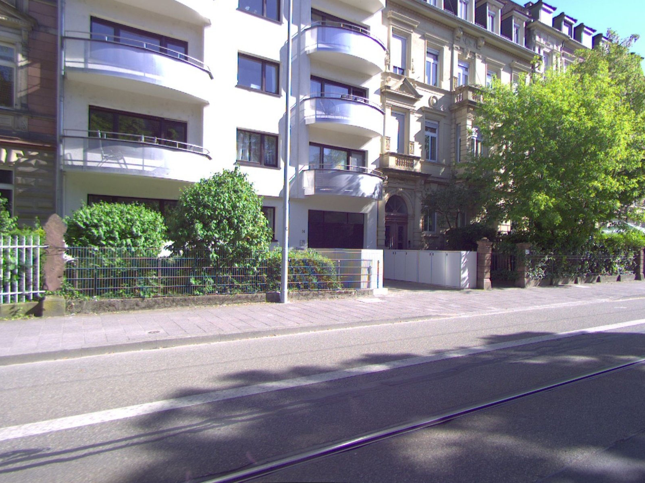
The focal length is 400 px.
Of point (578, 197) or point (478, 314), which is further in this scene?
point (578, 197)

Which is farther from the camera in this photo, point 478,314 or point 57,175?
point 57,175

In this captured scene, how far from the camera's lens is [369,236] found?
19137mm

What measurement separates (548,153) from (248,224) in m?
12.6

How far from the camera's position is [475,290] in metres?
13.0

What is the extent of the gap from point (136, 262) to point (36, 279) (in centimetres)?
185

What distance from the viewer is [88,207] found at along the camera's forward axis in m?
10.7

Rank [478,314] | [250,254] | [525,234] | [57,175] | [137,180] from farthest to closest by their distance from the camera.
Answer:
1. [525,234]
2. [137,180]
3. [57,175]
4. [250,254]
5. [478,314]

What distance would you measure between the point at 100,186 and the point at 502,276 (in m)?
15.4

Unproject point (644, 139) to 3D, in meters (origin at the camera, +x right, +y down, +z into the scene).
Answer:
(13.73, -4.18, 17.44)

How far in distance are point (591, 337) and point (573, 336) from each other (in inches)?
11.1

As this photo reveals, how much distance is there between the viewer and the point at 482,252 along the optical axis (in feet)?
47.0

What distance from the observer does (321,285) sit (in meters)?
11.1

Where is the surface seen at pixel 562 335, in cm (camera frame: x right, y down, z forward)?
(416, 156, 702)

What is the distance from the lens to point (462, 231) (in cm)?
1985

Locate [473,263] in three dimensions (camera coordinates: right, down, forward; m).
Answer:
(5.43, 0.78, 14.49)

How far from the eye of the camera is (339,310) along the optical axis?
8590 mm

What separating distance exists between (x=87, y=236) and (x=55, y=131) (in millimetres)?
4244

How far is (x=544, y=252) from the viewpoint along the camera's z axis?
1694cm

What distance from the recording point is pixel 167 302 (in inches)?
341

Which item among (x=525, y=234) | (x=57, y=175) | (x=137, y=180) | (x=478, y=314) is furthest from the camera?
(x=525, y=234)

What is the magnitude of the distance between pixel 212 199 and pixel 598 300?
1167cm
